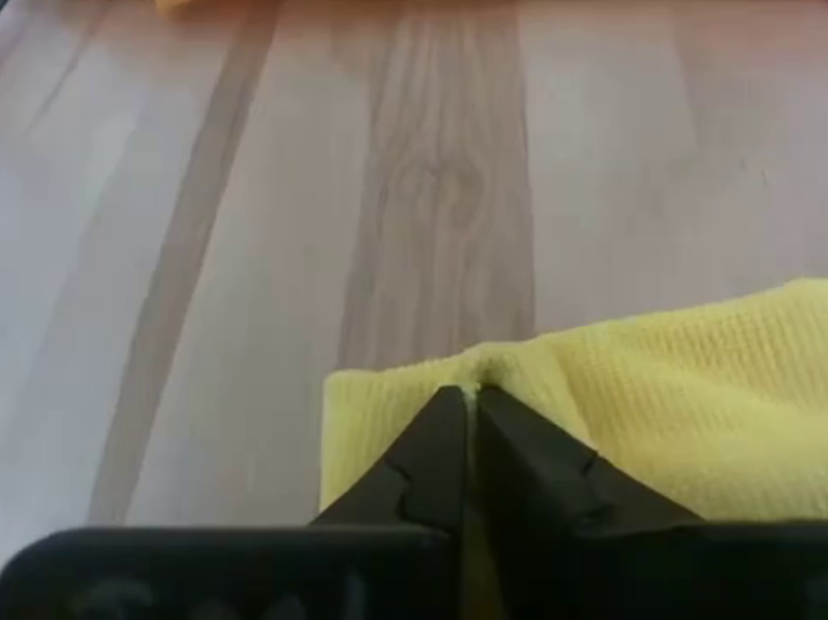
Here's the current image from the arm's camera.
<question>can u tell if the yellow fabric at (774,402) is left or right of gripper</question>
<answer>right</answer>
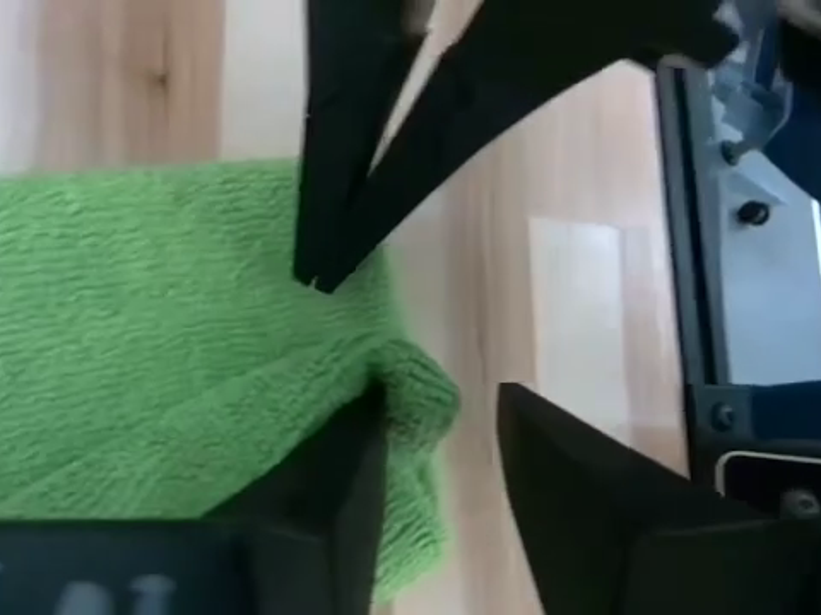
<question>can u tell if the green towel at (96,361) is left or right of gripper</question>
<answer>left</answer>
